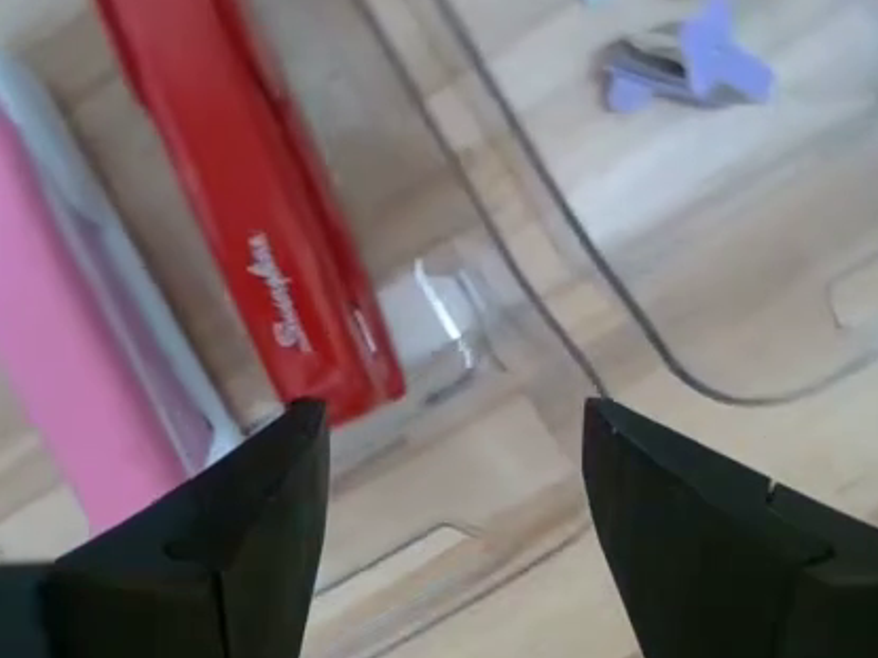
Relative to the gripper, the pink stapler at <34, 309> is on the left.
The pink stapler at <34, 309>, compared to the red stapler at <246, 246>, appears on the left side in the image.
